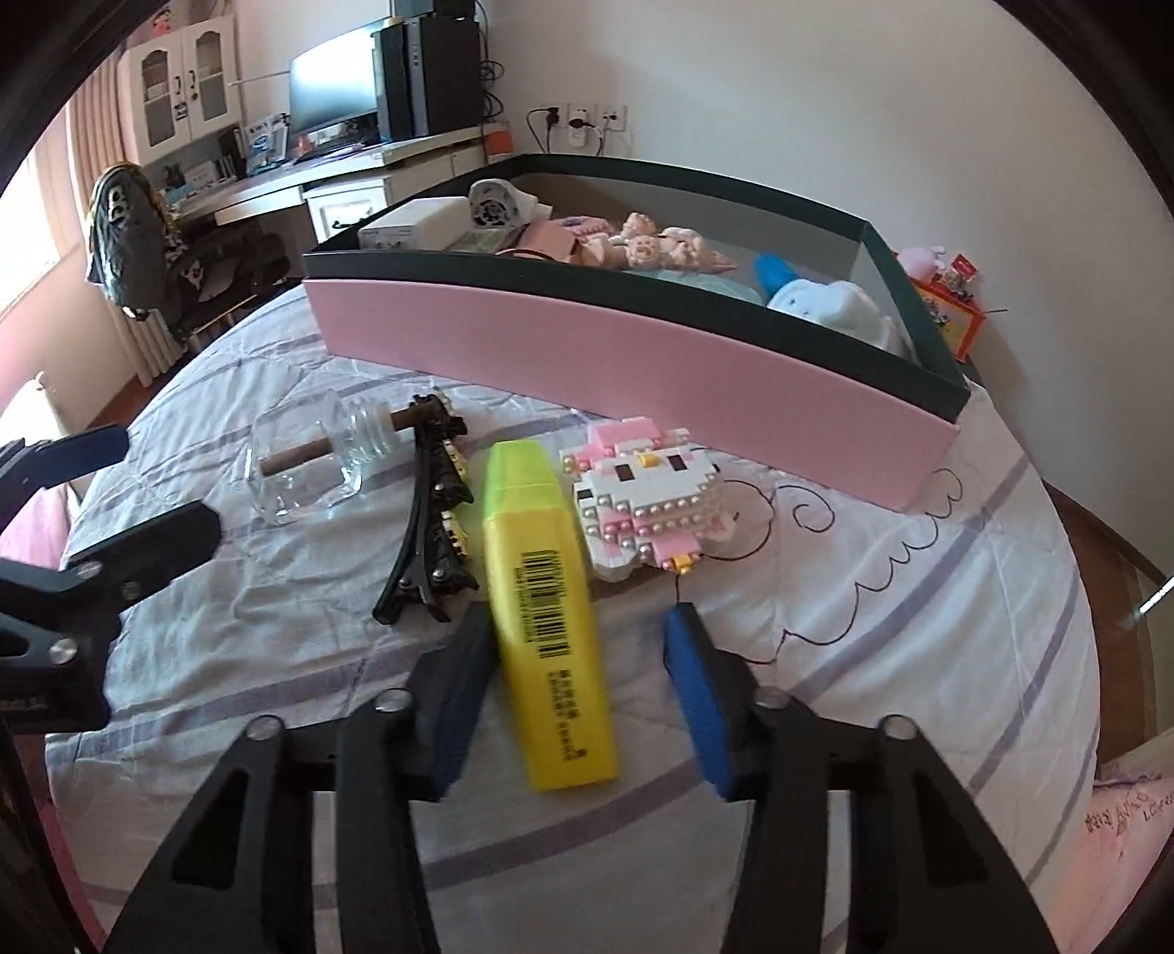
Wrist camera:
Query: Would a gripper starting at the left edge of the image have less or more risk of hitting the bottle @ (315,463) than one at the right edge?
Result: more
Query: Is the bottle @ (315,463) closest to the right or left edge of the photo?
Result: left
